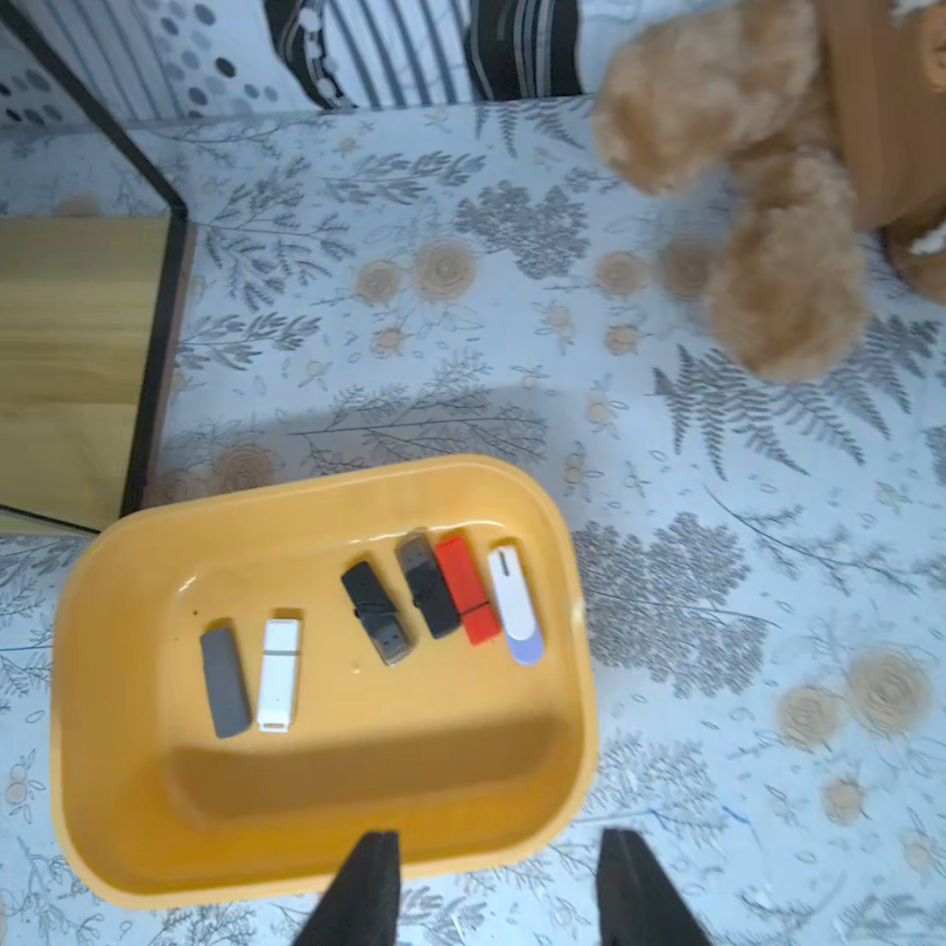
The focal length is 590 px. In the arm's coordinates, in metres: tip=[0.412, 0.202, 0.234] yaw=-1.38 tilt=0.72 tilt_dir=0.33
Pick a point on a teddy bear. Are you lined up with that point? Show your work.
Teddy bear: pixel (785, 228)
Going straight down, the gripper lands at: (548, 740)
Gap right in the image ≈ 0.105 m
Gap up in the image ≈ 0.201 m
Image right, in the arm's axes = (cos(yaw), sin(yaw)) = (cos(-1.38), sin(-1.38)) = (0.190, -0.982)
Image up, in the arm's axes = (-sin(yaw), cos(yaw)) = (0.982, 0.190)
Move = gap right * image right + gap up * image up = 0.105 * (0.190, -0.982) + 0.201 * (0.982, 0.190) = (0.217, -0.065) m
Target = tip + move = (0.412, 0.202) + (0.217, -0.065) = (0.629, 0.137) m
Length of the move = sqrt(0.217^2 + (-0.065)^2) = 0.227 m
Lined up (within 0.02 m)? 0.227 >= 0.02, so no
